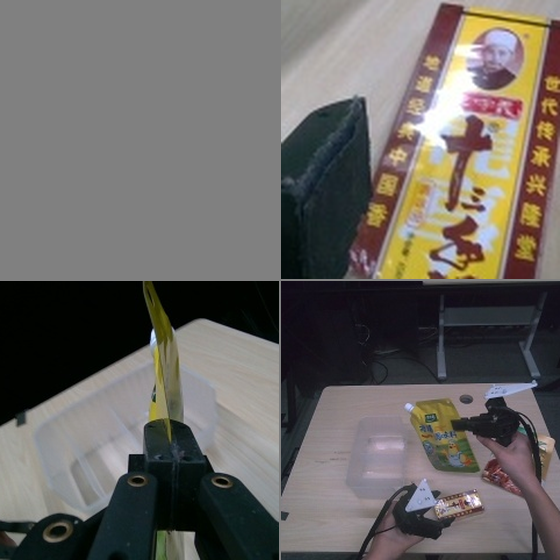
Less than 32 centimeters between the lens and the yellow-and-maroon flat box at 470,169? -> Yes.
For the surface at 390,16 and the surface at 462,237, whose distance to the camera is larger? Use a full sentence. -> When the surface at 390,16 and the surface at 462,237 are compared by camera distance, the farther is the surface at 390,16.
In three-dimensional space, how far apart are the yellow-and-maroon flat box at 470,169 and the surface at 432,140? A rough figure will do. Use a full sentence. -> Taking depth into account, the yellow-and-maroon flat box at 470,169 and the surface at 432,140 are 2 centimeters apart.
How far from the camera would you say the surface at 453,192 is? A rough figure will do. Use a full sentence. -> In camera coordinates, the surface at 453,192 has a depth of 16 centimeters.
